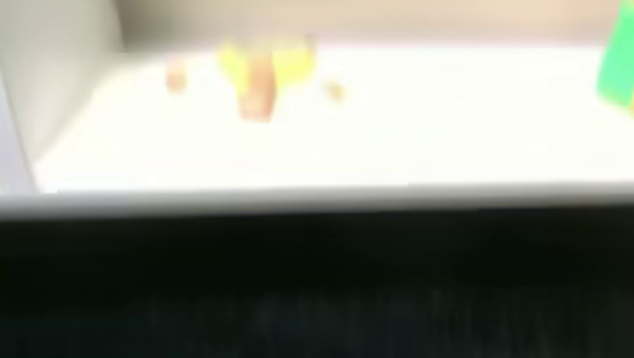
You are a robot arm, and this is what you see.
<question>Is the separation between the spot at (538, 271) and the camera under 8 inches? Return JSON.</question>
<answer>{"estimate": false}</answer>
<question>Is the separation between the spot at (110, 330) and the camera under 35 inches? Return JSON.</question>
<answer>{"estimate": true}</answer>
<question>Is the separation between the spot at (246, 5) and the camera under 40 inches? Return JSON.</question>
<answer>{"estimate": true}</answer>
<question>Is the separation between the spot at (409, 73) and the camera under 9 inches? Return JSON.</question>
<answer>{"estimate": false}</answer>
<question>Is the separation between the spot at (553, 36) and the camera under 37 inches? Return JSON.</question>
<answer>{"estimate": true}</answer>
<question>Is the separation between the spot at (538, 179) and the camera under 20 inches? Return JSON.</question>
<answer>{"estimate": true}</answer>
